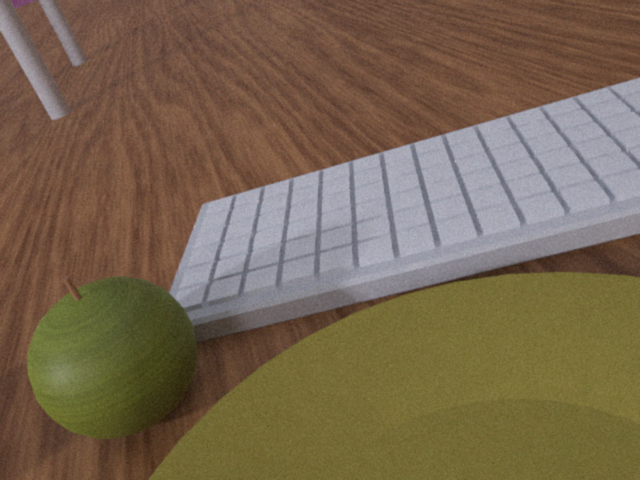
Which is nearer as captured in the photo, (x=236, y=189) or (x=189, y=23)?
(x=236, y=189)

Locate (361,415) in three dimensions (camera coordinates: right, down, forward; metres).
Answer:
(0.015, 0.063, 0.225)

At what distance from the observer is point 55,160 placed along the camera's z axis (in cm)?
66.7

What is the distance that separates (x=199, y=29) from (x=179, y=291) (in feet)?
2.784

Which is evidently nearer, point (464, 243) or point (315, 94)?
point (464, 243)

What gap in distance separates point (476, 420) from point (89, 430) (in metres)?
0.144

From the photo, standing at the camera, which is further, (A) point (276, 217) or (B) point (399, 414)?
(A) point (276, 217)

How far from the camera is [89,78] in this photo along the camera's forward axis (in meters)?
1.012

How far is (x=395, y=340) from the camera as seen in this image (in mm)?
243

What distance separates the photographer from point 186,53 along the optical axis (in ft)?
3.042

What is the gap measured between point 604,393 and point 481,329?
4.8cm

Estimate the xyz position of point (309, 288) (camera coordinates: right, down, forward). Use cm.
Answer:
(-0.5, 2.2, 29.0)

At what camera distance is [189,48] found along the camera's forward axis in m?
0.952

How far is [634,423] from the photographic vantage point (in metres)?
0.192

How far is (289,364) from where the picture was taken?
24.7 cm

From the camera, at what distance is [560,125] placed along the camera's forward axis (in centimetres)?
33.7

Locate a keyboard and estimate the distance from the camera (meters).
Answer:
(418, 215), 0.307 meters

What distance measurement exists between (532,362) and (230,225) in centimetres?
19.8
